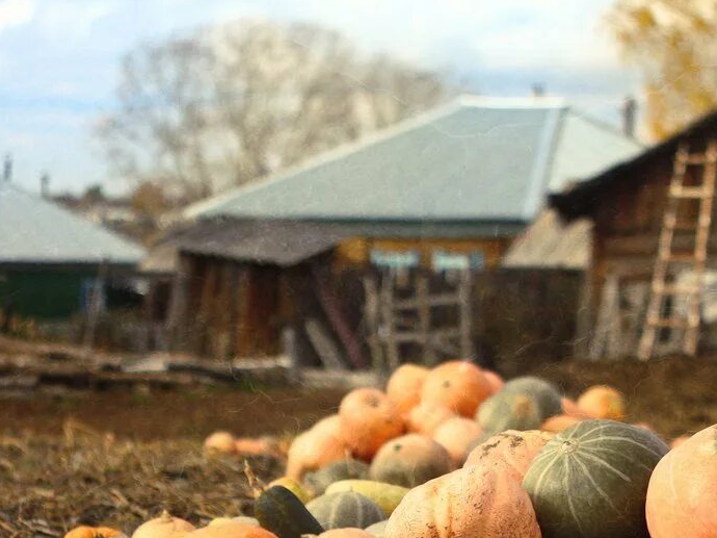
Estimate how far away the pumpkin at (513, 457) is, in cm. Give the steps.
Edges: (463, 467), (553, 435)
Actual size: about 39.0 cm
Size in pixels = sqrt((553 - 463)^2 + (467 - 435)^2) = 96 px
Focal length: about 1290 px
Distance = focal length * actual size / size in pixels = 1290 * 39.0 / 96 = 524.1 cm
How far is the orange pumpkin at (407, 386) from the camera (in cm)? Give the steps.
Edges: (414, 364), (400, 413)
Actual size: about 35.2 cm
Size in pixels = sqrt((414 - 400)^2 + (413 - 364)^2) = 51 px
Distance = focal length * actual size / size in pixels = 1290 * 35.2 / 51 = 890.4 cm
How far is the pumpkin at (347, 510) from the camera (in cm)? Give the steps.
Edges: (308, 510), (382, 509)
Actual size: about 34.7 cm
Size in pixels = sqrt((382 - 308)^2 + (510 - 509)^2) = 74 px
Distance = focal length * actual size / size in pixels = 1290 * 34.7 / 74 = 604.9 cm
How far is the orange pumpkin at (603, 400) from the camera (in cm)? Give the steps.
Edges: (575, 403), (625, 403)
Actual size: about 34.6 cm
Size in pixels = 625 - 575 = 50 px
Distance = focal length * actual size / size in pixels = 1290 * 34.6 / 50 = 892.7 cm
